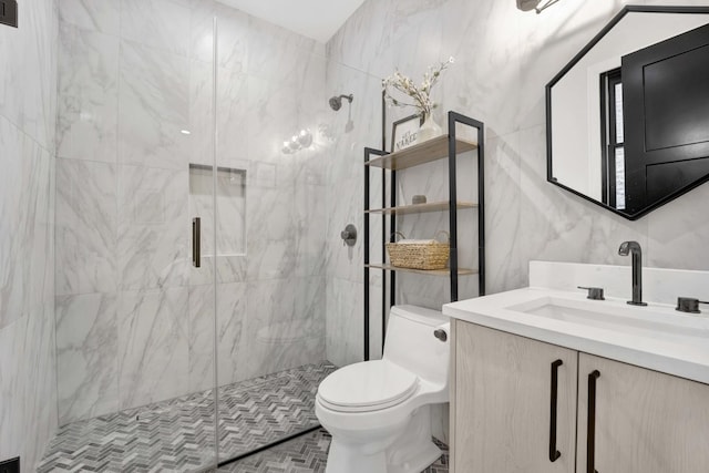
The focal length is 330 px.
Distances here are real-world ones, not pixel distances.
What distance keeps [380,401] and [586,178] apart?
3.76ft

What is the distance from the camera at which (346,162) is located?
2.21 m

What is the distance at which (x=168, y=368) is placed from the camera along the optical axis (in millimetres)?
1897

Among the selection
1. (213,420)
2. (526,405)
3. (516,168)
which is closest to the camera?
(526,405)

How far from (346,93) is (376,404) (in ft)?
6.06

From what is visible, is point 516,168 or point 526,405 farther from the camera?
point 516,168

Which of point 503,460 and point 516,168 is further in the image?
point 516,168

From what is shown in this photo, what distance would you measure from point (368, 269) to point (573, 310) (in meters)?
1.20

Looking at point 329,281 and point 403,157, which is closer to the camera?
point 403,157

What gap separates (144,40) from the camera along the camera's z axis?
1.87m

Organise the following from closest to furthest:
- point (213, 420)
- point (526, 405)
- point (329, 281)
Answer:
1. point (526, 405)
2. point (213, 420)
3. point (329, 281)

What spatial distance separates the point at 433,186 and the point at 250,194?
3.38ft

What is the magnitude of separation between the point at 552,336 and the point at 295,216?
5.01ft

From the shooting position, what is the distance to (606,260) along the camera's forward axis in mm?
1182

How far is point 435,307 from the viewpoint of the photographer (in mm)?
1799

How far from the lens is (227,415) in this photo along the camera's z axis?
1849 mm

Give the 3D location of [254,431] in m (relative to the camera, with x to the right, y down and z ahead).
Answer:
(-0.53, 1.04, 1.76)

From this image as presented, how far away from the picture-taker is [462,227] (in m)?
1.67

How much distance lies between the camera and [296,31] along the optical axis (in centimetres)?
248

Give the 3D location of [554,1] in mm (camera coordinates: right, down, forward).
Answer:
(783, -920, 1290)

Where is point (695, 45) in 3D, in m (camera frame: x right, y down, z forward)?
(1.03, -0.58, 1.00)

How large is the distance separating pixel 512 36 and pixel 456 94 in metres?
0.34

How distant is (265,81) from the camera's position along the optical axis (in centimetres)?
194
